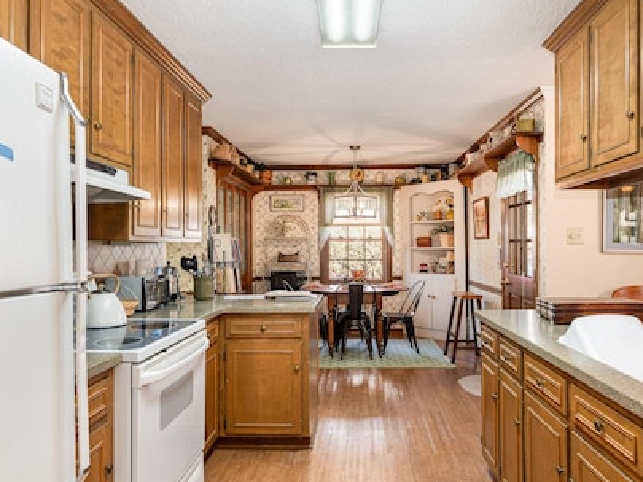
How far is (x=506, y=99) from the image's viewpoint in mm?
3622

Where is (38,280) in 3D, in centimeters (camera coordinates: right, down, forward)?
(-63, 9, 107)

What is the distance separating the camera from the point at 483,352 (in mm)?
2508

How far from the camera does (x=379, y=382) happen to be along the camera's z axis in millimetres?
4264

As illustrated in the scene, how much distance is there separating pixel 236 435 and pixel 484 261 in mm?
3478

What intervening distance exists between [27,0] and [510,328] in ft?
7.91

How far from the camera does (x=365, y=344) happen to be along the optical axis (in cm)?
588

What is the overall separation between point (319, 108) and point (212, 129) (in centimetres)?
133

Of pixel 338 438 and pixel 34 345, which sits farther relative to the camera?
pixel 338 438

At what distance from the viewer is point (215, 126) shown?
4633mm

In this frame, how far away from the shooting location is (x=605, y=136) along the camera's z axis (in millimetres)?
1940

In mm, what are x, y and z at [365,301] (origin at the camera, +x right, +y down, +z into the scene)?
(618, 828, 6117)

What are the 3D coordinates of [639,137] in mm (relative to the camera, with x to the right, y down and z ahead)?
(1273, -413, 1719)

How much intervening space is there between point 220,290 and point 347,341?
2.53m

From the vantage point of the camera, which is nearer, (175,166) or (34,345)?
(34,345)

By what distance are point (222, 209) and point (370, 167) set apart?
2384mm

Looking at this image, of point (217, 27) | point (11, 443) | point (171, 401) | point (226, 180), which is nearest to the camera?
point (11, 443)

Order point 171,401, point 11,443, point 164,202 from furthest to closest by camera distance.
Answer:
point 164,202 → point 171,401 → point 11,443

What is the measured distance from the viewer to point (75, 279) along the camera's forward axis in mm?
1234

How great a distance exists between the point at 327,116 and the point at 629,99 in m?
2.75

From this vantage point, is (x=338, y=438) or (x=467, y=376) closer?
(x=338, y=438)

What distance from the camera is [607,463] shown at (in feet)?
4.04

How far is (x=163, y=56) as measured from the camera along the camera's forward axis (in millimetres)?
2841
